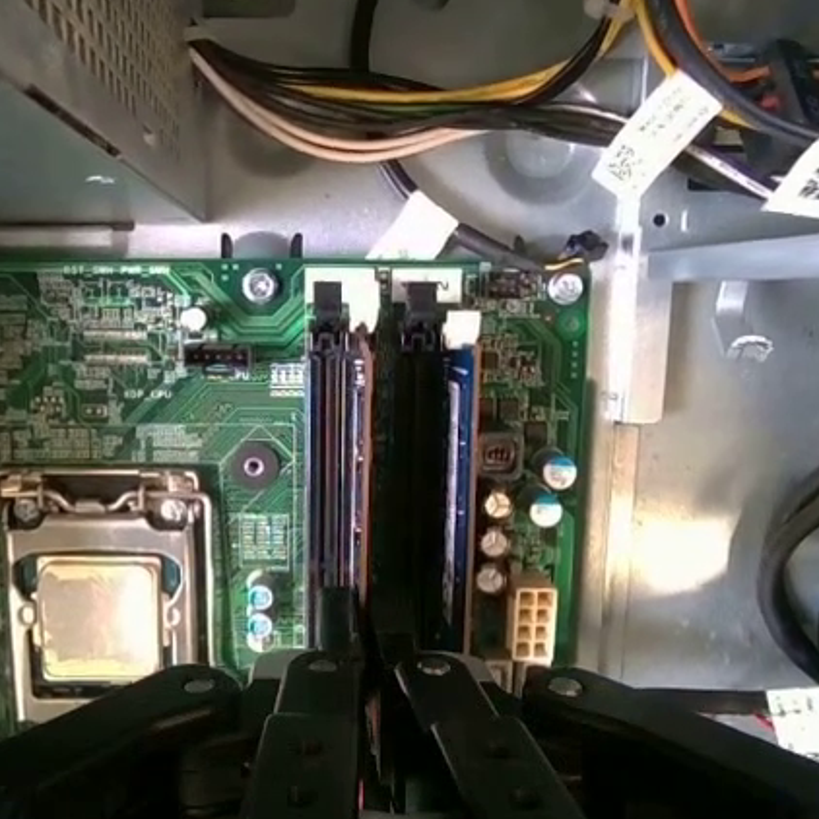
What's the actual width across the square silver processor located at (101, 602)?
0.031 meters

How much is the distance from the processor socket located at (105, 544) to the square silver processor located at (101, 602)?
0.015 meters

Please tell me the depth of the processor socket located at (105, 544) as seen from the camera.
0.186 meters

